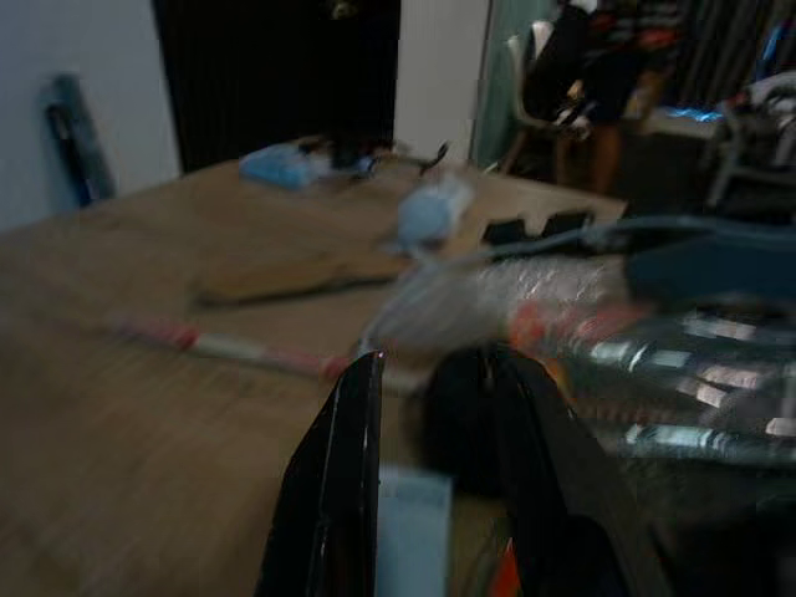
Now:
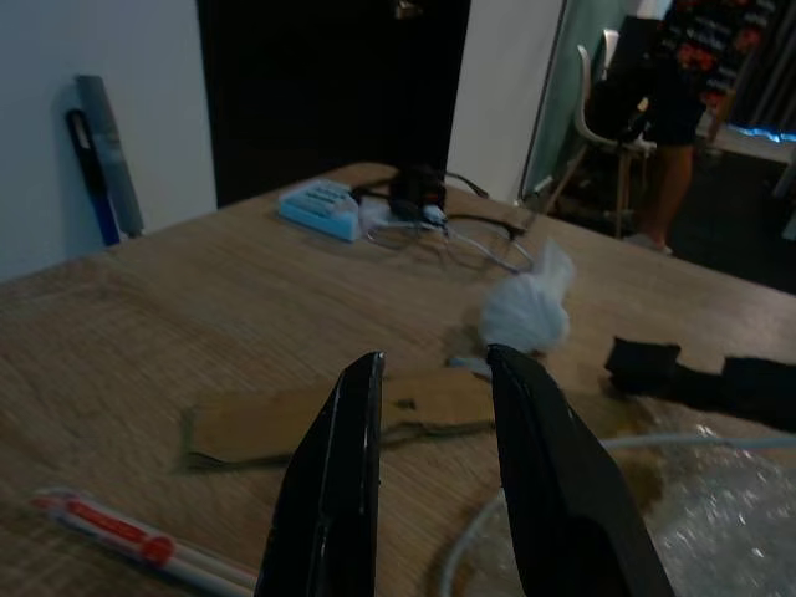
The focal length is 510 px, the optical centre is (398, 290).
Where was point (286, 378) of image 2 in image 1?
[259, 264]
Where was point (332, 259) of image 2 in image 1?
[288, 199]
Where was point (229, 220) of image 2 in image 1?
[199, 180]
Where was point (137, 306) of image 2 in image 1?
[143, 232]
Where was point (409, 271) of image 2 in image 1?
[348, 203]
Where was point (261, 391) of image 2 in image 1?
[242, 269]
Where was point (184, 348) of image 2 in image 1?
[183, 252]
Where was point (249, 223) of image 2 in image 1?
[220, 180]
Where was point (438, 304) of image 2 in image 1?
[369, 221]
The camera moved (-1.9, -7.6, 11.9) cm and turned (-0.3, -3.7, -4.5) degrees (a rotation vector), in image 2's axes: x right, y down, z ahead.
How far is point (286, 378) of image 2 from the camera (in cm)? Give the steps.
Same point in image 1: (259, 264)
Lens distortion: small
Corrected for the turn = (259, 264) rotated by (0.3, 3.7, 4.5) degrees = (296, 252)
Shift in y = 252 - 378 = -126 px
Pixels from centre = 252 - 290 = -38 px
Depth = (focal length * move down - pixels from centre * move ahead) / shift = (510 * (-7.6) - (-38) * 11.9) / (-126) = (-3876 - (-452.2)) / (-126) = -3423.8 / (-126) = 27.2 cm
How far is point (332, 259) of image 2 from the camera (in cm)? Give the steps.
Same point in image 1: (288, 199)
Lens distortion: small
Corrected for the turn = (288, 199) rotated by (0.3, 3.7, 4.5) degrees = (329, 190)
Shift in y = 190 - 259 = -69 px
Pixels from centre = 190 - 290 = -100 px
Depth = (focal length * move down - pixels from centre * move ahead) / shift = (510 * (-7.6) - (-100) * 11.9) / (-69) = (-3876 - (-1190)) / (-69) = -2686 / (-69) = 38.9 cm
